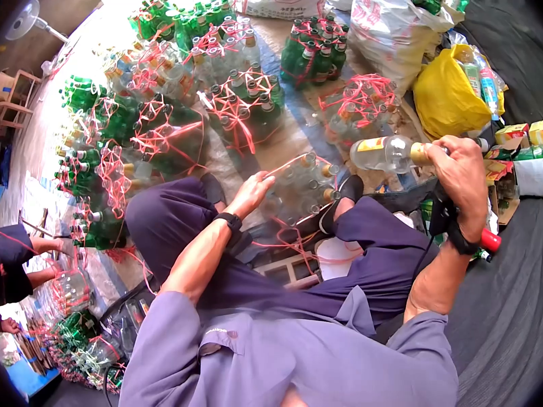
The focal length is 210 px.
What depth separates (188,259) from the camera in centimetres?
32.5

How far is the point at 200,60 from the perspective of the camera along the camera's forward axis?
21.75 inches

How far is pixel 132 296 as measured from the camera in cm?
78.5

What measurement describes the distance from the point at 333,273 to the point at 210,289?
52.9 centimetres

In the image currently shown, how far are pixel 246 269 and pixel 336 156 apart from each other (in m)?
0.554

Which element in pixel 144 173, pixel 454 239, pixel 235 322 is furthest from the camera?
pixel 144 173

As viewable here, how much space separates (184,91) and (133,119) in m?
0.227

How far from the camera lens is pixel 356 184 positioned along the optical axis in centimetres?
75.4

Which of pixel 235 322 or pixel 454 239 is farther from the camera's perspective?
pixel 235 322

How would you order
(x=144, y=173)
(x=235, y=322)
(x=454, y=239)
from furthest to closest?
(x=144, y=173), (x=235, y=322), (x=454, y=239)

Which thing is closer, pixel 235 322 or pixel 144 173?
pixel 235 322

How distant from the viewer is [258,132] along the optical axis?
2.259 ft

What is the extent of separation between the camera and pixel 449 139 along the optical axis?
193 mm

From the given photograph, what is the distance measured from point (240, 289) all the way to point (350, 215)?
0.389 meters

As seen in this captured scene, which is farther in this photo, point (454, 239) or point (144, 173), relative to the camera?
point (144, 173)

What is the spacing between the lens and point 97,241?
2.123ft

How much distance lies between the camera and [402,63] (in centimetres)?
58.8

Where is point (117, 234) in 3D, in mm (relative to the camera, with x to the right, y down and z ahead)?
(-662, 133, 713)

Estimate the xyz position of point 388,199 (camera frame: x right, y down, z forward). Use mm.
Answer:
(468, -15, 744)

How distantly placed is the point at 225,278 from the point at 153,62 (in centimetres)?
76.2

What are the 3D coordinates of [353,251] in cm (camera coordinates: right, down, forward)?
(31.6, 18.6, 75.3)

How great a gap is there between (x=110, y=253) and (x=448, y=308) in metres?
1.232

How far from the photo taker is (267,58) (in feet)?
2.468
